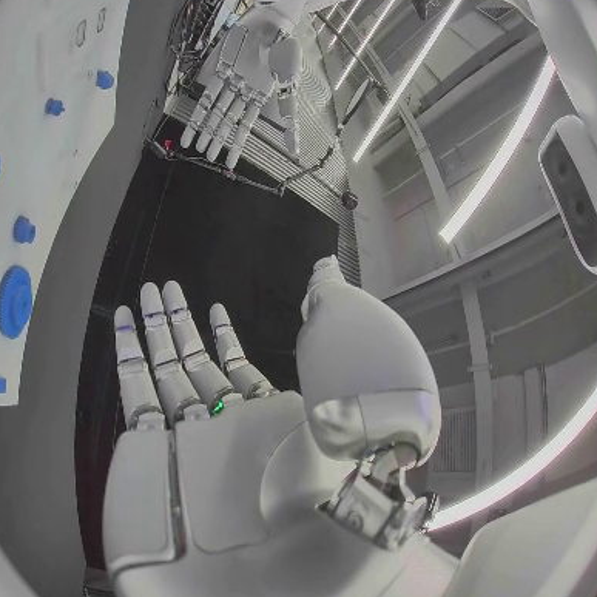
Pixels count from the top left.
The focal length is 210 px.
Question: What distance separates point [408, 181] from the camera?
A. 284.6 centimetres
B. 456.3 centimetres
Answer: A. 284.6 centimetres

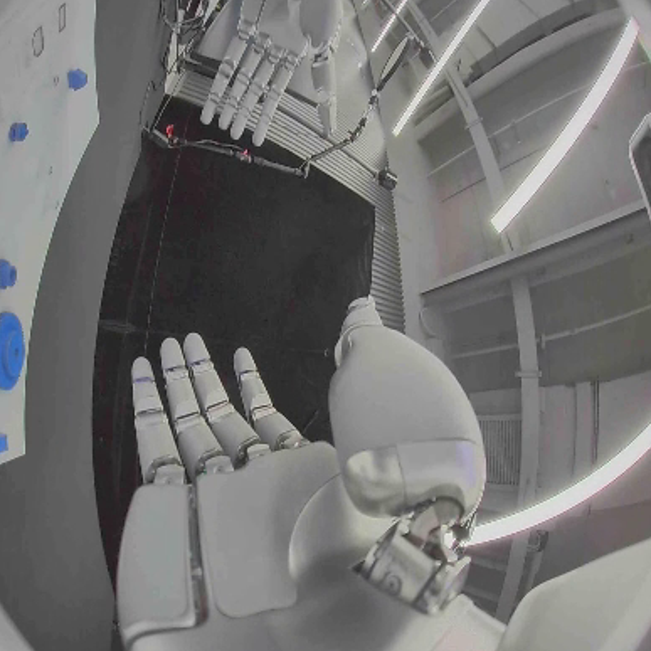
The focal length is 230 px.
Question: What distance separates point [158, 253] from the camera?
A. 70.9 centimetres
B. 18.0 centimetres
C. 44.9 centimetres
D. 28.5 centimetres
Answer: A. 70.9 centimetres

